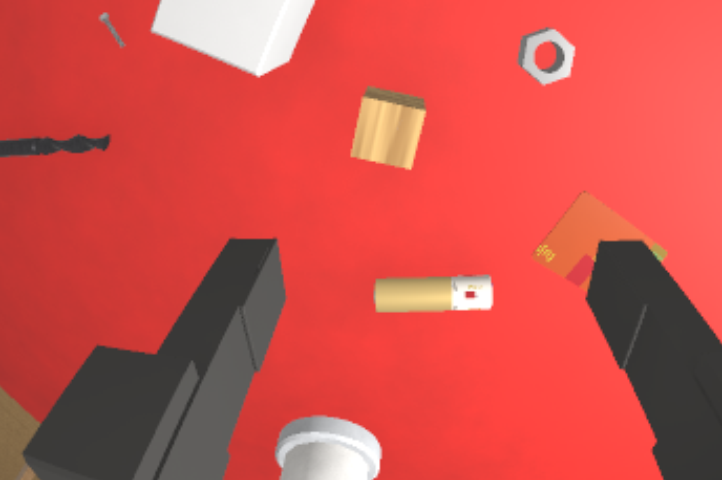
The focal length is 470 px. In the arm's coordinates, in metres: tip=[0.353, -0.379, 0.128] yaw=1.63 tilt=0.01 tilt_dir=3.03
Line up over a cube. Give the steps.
Cube: pixel (389, 126)
Going straight down, the gripper lands at: (426, 147)
Offset right in the picture ~ -0.019 m
Offset up in the picture ~ 0.020 m
Picture right, in the arm's axes = (cos(yaw), sin(yaw)) = (cos(1.63), sin(1.63)) = (-0.059, 0.998)
Picture up, in the arm's axes = (-sin(yaw), cos(yaw)) = (-0.998, -0.059)
Move = offset right * picture right + offset up * picture up = -0.019 * (-0.059, 0.998) + 0.020 * (-0.998, -0.059) = (-0.019, -0.020) m
Target = tip + move = (0.353, -0.379) + (-0.019, -0.020) = (0.334, -0.399) m
Length of the move = sqrt((-0.019)**2 + (-0.020)**2) = 0.028 m
Lined up already (within 0.02 m)? 0.028 >= 0.02, so no
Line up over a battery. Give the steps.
Battery: pixel (433, 294)
Going straight down, the gripper lands at: (426, 147)
Offset right in the picture ~ 0.006 m
Offset up in the picture ~ -0.084 m
Picture right, in the arm's axes = (cos(yaw), sin(yaw)) = (cos(1.63), sin(1.63)) = (-0.059, 0.998)
Picture up, in the arm's axes = (-sin(yaw), cos(yaw)) = (-0.998, -0.059)
Move = offset right * picture right + offset up * picture up = 0.006 * (-0.059, 0.998) + (-0.084) * (-0.998, -0.059) = (0.083, 0.011) m
Target = tip + move = (0.353, -0.379) + (0.083, 0.011) = (0.436, -0.368) m
Length of the move = sqrt(0.083**2 + 0.011**2) = 0.084 m
Lined up already (within 0.02 m)? 0.084 >= 0.02, so no
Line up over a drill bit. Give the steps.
Drill bit: pixel (47, 145)
Going straight down, the gripper lands at: (426, 147)
Offset right in the picture ~ -0.247 m
Offset up in the picture ~ 0.012 m
Picture right, in the arm's axes = (cos(yaw), sin(yaw)) = (cos(1.63), sin(1.63)) = (-0.059, 0.998)
Picture up, in the arm's axes = (-sin(yaw), cos(yaw)) = (-0.998, -0.059)
Move = offset right * picture right + offset up * picture up = -0.247 * (-0.059, 0.998) + 0.012 * (-0.998, -0.059) = (0.003, -0.247) m
Target = tip + move = (0.353, -0.379) + (0.003, -0.247) = (0.356, -0.626) m
Length of the move = sqrt(0.003**2 + (-0.247)**2) = 0.247 m
Lined up already (within 0.02 m)? 0.247 >= 0.02, so no
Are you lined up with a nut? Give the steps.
Nut: pixel (557, 66)
Going straight down, the gripper lands at: (426, 147)
Offset right in the picture ~ 0.068 m
Offset up in the picture ~ 0.049 m
Picture right, in the arm's axes = (cos(yaw), sin(yaw)) = (cos(1.63), sin(1.63)) = (-0.059, 0.998)
Picture up, in the arm's axes = (-sin(yaw), cos(yaw)) = (-0.998, -0.059)
Move = offset right * picture right + offset up * picture up = 0.068 * (-0.059, 0.998) + 0.049 * (-0.998, -0.059) = (-0.053, 0.065) m
Target = tip + move = (0.353, -0.379) + (-0.053, 0.065) = (0.300, -0.314) m
Length of the move = sqrt((-0.053)**2 + 0.065**2) = 0.084 m
Lined up (within 0.02 m)? 0.084 >= 0.02, so no
